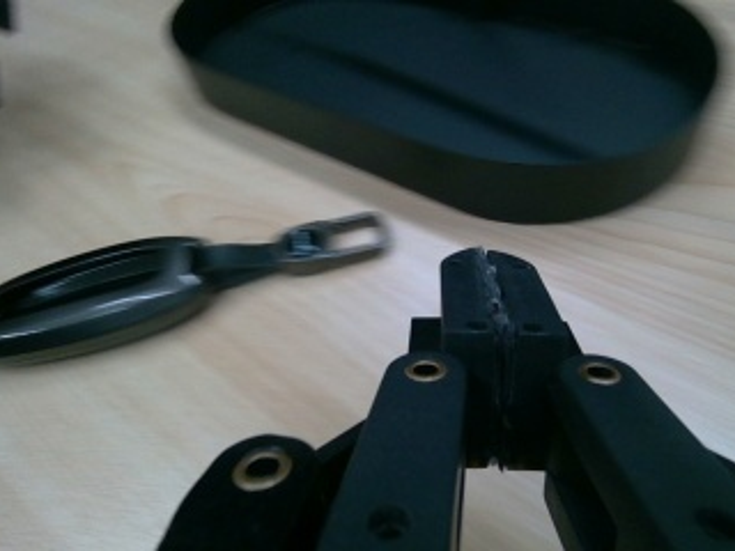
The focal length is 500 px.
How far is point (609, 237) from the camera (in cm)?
18.9
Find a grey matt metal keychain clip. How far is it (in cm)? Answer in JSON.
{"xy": [109, 295], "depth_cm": 17.3}
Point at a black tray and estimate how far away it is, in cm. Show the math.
Location: (520, 106)
Edge pixels: (226, 111), (701, 111)
Size in the image = 701 - 226 = 475 px
Actual size ≈ 23.0 cm
Depth = focal length · actual size / size in the image = 500 · 23.0 / 475 = 24.2 cm
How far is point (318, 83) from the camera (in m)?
0.27
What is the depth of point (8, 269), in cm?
20.7
